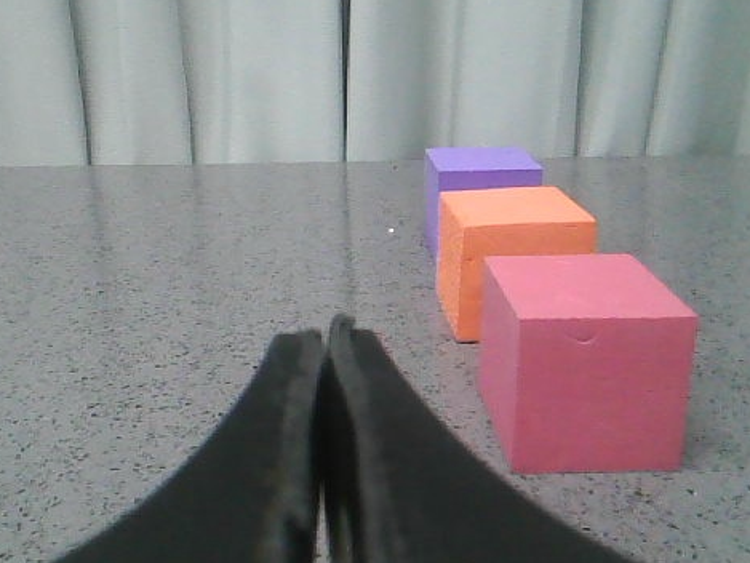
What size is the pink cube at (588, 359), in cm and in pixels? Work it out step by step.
Real size ≈ 8.1 cm
Opposite edges: (588, 255), (588, 471)
Apparent size = 471 - 255 = 216 px
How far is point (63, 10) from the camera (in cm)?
69.3
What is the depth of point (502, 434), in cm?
29.3
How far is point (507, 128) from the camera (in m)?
0.719
